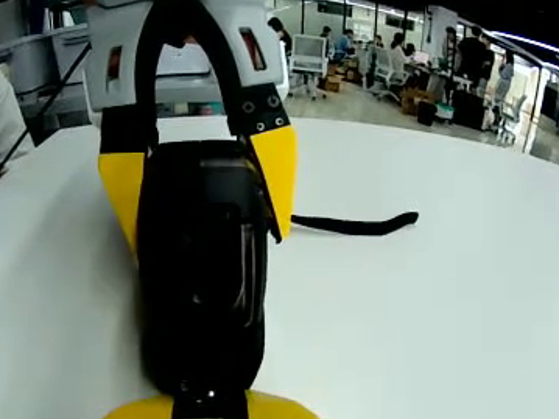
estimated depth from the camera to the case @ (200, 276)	0.096 m
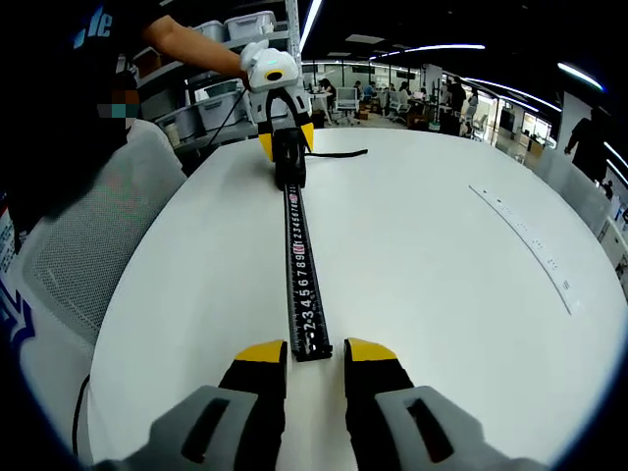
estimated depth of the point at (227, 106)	1.019 m
